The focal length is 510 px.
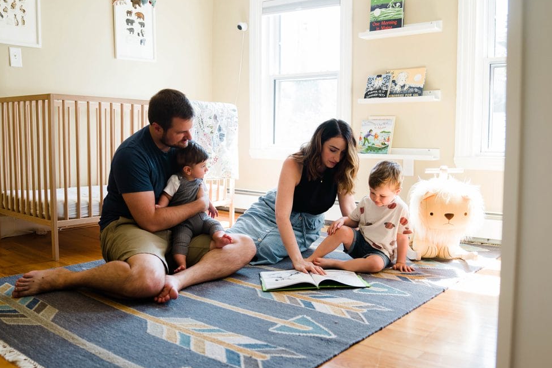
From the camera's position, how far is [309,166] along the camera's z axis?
7.39 feet

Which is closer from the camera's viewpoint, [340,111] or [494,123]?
[494,123]

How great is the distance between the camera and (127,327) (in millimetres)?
1578

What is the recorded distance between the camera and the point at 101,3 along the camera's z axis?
354 centimetres

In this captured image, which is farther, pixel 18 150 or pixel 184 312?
pixel 18 150

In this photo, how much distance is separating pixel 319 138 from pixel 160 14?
7.70 feet

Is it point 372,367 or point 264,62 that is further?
point 264,62

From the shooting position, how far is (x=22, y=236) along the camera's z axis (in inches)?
123

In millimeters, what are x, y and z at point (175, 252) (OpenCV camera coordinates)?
(-397, 271, 2050)

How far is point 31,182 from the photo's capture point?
108 inches

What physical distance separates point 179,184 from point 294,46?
2310mm

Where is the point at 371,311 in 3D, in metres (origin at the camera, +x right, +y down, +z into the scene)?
(0.32, 0.44, 1.73)

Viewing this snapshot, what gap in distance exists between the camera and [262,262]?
7.79 ft

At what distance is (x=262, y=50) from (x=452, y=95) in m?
1.64

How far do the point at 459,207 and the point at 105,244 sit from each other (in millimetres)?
1605

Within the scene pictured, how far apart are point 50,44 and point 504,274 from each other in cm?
322

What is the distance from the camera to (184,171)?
2.08 m

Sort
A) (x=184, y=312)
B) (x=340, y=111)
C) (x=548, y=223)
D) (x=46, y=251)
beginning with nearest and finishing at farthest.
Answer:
(x=548, y=223) → (x=184, y=312) → (x=46, y=251) → (x=340, y=111)

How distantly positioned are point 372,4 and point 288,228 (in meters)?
1.92

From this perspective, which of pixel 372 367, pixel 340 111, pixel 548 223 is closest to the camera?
pixel 548 223

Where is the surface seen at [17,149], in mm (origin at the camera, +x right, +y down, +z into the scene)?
(-1386, -187, 2826)

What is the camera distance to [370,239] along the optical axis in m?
2.29

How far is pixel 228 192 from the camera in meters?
3.49
